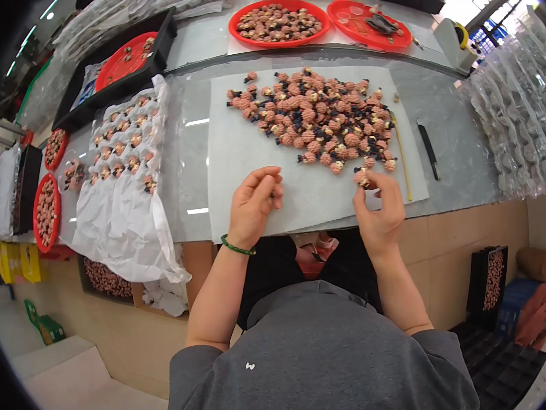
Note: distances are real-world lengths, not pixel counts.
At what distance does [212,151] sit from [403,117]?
387 millimetres

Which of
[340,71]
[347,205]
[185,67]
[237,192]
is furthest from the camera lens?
[185,67]

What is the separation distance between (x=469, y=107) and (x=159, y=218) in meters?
0.789

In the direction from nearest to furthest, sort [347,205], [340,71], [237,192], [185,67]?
[237,192] < [347,205] < [340,71] < [185,67]

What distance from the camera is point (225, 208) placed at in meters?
0.345

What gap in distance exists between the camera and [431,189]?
32.4cm

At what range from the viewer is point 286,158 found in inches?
13.83

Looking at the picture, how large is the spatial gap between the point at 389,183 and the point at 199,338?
36.2 cm

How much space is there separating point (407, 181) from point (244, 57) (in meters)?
0.443

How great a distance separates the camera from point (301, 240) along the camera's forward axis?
32.91 inches

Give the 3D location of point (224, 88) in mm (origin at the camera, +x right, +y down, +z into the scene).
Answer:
(-101, -235, 372)

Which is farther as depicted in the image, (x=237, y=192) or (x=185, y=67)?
(x=185, y=67)

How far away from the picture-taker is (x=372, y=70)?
1.207 ft

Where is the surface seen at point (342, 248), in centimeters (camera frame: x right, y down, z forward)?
(19.7, 12.6, 56.5)

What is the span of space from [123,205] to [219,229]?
0.189 meters

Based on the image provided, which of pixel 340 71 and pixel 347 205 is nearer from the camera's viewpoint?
pixel 347 205

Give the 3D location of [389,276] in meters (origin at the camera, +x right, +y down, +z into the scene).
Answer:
(0.177, 0.111, 0.272)

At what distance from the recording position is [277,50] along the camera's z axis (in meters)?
0.398

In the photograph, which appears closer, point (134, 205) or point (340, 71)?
point (134, 205)

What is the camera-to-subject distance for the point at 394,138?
0.336 m

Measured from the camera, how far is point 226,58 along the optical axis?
402 millimetres

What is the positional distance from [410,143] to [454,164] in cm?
13.3

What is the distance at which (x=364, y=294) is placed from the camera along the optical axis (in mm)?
394
